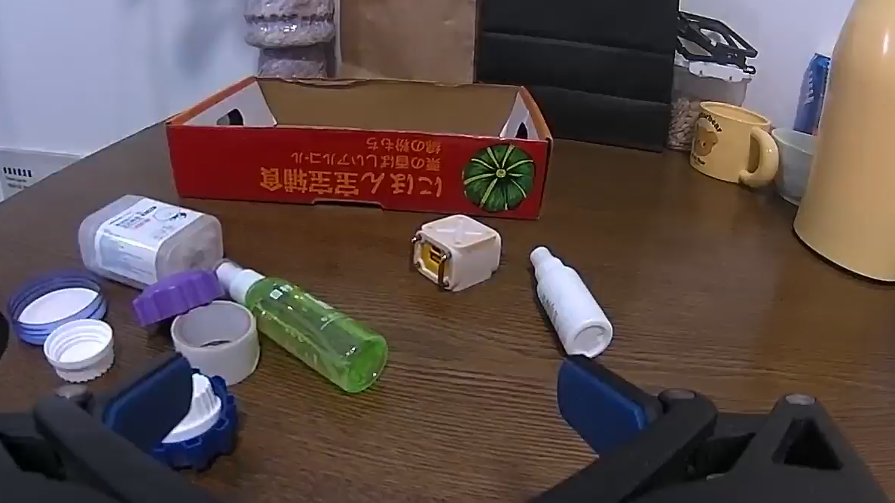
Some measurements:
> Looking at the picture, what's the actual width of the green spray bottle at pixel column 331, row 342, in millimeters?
My estimate is 32 mm.
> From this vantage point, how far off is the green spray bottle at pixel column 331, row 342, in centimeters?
26.7 cm, roughly.
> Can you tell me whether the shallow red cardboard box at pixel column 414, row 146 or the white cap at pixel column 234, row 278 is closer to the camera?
The white cap, by the look of it.
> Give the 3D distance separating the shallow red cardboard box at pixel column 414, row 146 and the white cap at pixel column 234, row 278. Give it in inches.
approx 7.5 in
